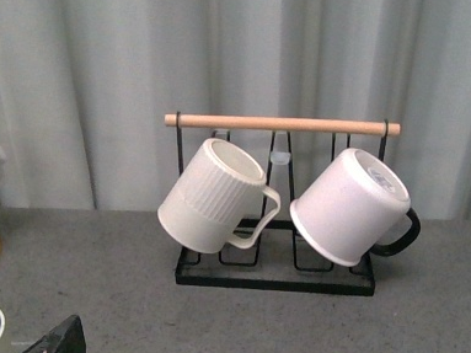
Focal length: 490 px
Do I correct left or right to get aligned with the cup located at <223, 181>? Left
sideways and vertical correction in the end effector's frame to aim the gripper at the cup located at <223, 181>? 0.021 m to the left, then 0.138 m down
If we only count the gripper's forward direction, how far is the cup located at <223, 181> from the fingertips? 0.355 m
